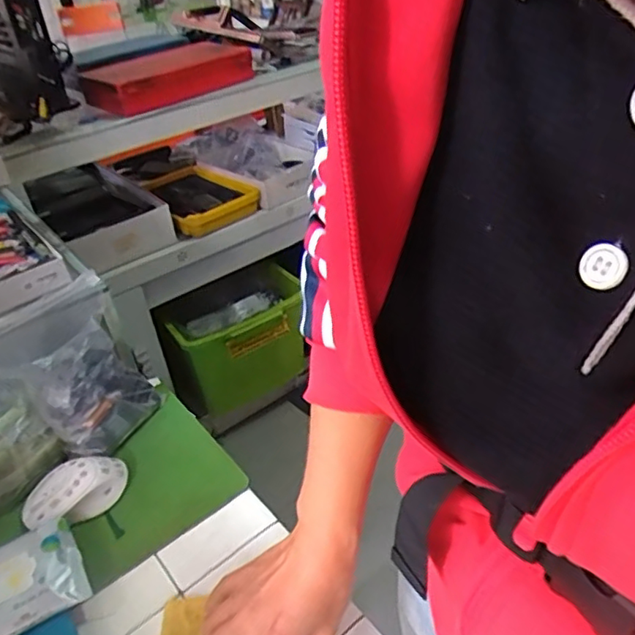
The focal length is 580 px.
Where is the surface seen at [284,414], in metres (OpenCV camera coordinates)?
(-0.088, 0.262, 1.568)

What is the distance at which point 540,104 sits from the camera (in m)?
0.171

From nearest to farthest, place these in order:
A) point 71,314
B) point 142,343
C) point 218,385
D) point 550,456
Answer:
point 550,456 → point 71,314 → point 142,343 → point 218,385

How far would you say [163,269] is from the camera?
4.195ft

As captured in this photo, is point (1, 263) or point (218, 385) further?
point (218, 385)

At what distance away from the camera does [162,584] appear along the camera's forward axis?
0.512 metres

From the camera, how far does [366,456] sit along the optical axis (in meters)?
0.400

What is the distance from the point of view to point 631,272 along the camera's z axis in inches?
6.23

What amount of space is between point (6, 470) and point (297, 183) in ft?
3.145

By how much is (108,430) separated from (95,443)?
19 millimetres

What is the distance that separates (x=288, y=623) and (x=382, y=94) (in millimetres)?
348

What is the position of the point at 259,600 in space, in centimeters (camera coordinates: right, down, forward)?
(-4.0, 19.7, 40.3)

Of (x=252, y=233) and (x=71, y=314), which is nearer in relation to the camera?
(x=71, y=314)

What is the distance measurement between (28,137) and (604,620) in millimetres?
1108

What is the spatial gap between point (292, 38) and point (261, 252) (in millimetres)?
530

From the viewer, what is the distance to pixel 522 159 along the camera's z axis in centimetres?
17.2

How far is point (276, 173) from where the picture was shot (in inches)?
52.59

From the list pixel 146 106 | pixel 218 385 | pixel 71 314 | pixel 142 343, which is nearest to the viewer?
pixel 71 314

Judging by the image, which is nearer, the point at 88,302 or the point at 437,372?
the point at 437,372

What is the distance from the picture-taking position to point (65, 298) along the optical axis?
2.018 feet

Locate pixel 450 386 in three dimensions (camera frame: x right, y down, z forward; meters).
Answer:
(0.047, 0.025, 0.206)

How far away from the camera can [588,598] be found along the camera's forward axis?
0.824 feet

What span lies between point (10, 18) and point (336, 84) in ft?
3.628
